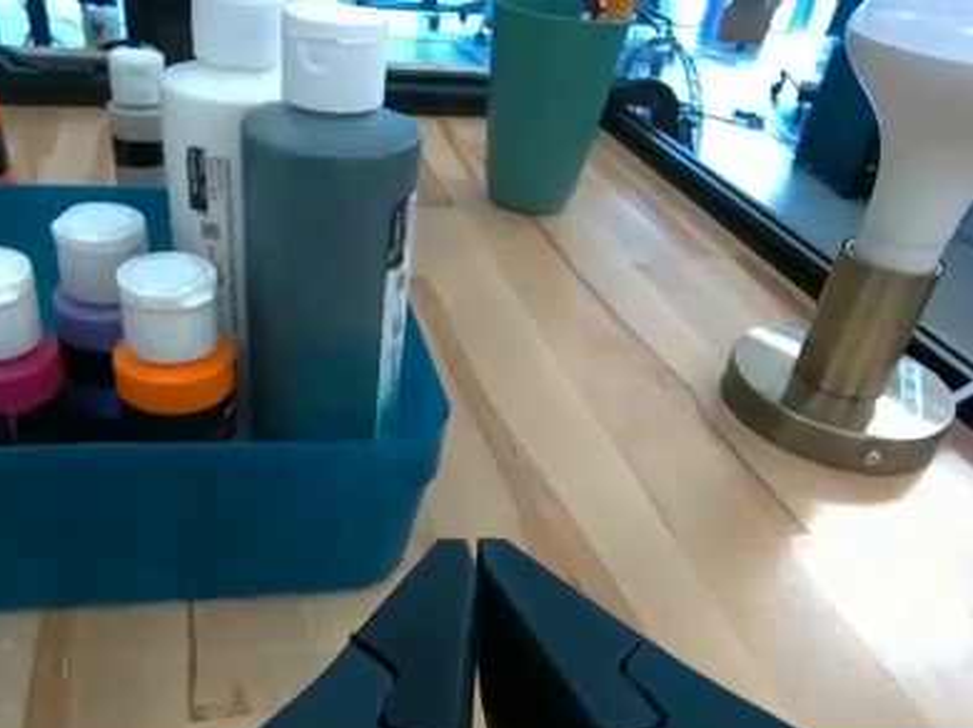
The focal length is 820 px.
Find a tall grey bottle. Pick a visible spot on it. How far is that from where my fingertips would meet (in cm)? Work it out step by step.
Where the fingertips would meet: at (489, 584), depth ≈ 10.9 cm
Tall grey bottle: at (330, 153), depth ≈ 20.3 cm
Forward = object depth - fingertip depth = 20.3 - 10.9 = 9.4 cm
Right of the fingertips ≈ -3.1 cm
Down from the fingertips ≈ -9.1 cm
Total distance = √(forward² + right² + down²) = √(9.4² + (-3.1)² + (-9.1)²) = 13.4 cm
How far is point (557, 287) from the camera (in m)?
0.464
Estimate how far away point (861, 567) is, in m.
0.301
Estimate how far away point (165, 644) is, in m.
0.246
